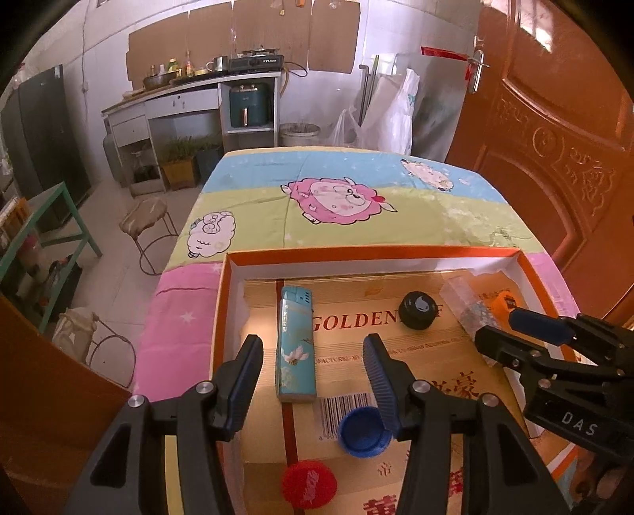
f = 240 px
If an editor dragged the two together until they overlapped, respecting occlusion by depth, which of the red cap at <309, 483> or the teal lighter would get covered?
the teal lighter
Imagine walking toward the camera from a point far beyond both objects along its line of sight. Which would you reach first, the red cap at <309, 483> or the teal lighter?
the teal lighter
